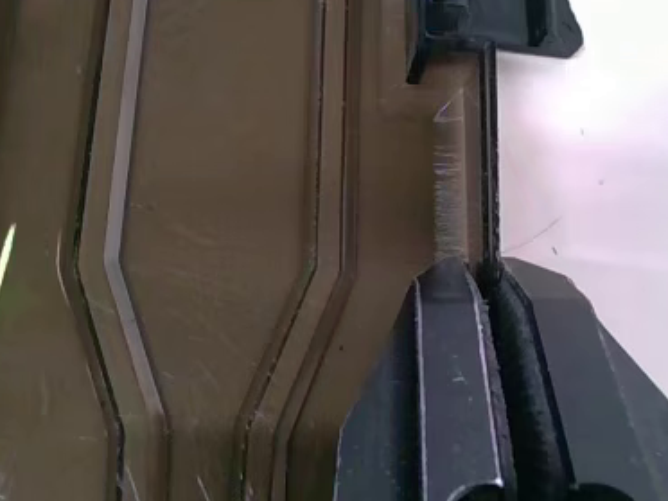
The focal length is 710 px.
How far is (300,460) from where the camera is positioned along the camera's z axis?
3.78 inches

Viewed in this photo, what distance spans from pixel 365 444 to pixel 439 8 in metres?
0.07

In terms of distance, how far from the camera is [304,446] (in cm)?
9.7

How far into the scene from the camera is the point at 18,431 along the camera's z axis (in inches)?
3.83

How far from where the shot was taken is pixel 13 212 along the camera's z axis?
0.345ft

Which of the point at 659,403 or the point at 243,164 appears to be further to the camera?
the point at 243,164

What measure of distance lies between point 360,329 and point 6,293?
50 mm

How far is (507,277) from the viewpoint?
0.08 m

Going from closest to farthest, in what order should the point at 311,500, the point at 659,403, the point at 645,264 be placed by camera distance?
1. the point at 659,403
2. the point at 311,500
3. the point at 645,264

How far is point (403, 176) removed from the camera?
109 mm

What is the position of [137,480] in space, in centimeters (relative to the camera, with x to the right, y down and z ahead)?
(-2.6, 3.0, 9.5)

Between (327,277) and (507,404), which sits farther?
(327,277)

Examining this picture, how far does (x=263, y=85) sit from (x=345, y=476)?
0.07 metres

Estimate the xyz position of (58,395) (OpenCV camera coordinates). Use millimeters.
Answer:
(-37, 20, 98)

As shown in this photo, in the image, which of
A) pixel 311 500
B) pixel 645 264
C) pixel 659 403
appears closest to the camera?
pixel 659 403

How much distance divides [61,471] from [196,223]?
38 millimetres

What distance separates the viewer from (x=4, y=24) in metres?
0.11

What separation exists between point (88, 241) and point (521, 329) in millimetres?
63

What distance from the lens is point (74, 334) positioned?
0.329 feet

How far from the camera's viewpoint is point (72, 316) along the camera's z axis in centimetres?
10.1

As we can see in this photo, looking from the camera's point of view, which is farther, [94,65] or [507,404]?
[94,65]

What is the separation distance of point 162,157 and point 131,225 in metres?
0.01

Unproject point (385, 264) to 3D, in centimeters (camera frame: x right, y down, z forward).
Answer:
(0.8, 0.2, 10.5)
